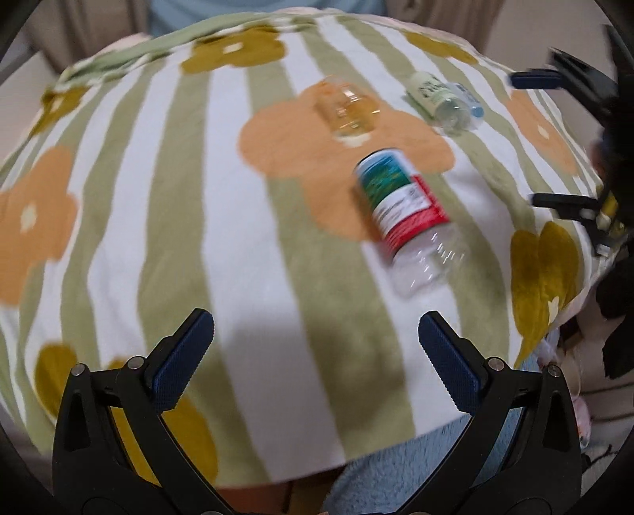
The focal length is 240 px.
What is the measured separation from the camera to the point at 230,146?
261 millimetres

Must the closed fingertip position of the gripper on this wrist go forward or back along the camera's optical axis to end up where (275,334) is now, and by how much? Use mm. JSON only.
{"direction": "forward", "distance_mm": 48}

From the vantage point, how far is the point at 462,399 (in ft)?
0.204

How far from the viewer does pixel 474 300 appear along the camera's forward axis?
0.194 meters

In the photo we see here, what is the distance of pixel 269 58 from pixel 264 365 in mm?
500

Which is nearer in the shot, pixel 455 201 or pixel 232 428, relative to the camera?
pixel 232 428

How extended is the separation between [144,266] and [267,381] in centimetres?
15.4

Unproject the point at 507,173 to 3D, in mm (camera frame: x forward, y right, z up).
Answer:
(277, 286, 111)

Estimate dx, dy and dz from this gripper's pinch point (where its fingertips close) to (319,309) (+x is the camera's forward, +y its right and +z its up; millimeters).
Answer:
(58, 1, -14)

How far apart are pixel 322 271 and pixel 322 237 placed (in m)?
0.032

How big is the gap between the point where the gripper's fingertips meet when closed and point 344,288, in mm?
69

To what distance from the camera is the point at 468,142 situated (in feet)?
0.968

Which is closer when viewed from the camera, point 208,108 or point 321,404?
point 321,404

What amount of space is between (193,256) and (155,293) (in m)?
0.050

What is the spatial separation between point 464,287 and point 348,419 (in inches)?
6.16

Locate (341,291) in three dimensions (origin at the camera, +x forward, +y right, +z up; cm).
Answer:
(19.5, 1.8, -3.6)

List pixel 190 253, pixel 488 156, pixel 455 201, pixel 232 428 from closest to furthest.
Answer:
1. pixel 232 428
2. pixel 190 253
3. pixel 455 201
4. pixel 488 156

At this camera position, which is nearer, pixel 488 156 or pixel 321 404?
pixel 321 404

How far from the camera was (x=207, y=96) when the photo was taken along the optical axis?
0.311 meters

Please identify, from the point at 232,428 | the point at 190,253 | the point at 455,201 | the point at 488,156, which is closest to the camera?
the point at 232,428

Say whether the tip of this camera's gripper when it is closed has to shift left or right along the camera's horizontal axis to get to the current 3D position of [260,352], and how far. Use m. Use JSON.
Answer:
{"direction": "left", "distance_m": 0.044}

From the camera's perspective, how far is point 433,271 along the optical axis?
0.202 metres

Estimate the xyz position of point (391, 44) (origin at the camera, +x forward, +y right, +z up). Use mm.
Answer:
(403, 168, 467)

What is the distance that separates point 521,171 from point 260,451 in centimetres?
49.8

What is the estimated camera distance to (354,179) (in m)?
0.244

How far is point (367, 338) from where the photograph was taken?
182 millimetres

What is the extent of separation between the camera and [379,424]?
0.159 metres
